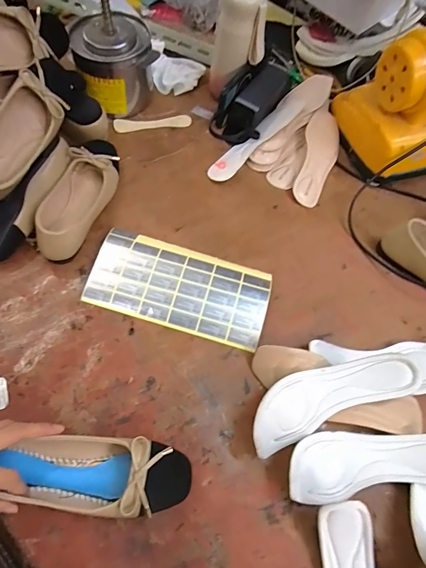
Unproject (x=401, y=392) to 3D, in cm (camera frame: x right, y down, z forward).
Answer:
(21.4, 12.5, 42.1)

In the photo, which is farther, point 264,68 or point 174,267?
point 264,68

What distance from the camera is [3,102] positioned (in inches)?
18.46

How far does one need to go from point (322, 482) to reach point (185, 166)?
503mm

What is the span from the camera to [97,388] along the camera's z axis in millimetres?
425

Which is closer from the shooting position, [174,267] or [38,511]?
[38,511]

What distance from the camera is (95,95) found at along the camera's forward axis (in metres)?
0.59

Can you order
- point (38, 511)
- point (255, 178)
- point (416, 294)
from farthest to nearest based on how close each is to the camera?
point (255, 178)
point (416, 294)
point (38, 511)

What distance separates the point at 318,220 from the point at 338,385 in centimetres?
28.4

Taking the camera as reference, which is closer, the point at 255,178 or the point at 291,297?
the point at 291,297

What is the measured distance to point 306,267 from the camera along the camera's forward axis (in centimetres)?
54.7

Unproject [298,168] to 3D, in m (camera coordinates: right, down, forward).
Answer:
(0.147, -0.202, 0.635)

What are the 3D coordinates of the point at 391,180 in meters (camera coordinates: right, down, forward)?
(0.311, -0.181, 0.653)

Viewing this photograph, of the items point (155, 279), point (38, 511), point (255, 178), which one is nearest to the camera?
point (38, 511)

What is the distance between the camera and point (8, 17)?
0.49 metres

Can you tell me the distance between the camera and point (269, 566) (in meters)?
0.37

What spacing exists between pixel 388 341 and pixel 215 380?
0.817 ft

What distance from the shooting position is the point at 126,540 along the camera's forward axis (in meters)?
0.36

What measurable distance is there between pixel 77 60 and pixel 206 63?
0.936ft

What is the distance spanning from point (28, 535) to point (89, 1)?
0.90 metres

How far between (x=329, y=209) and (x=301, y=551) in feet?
1.61

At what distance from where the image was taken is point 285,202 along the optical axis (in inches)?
23.91

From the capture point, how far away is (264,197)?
1.986 ft
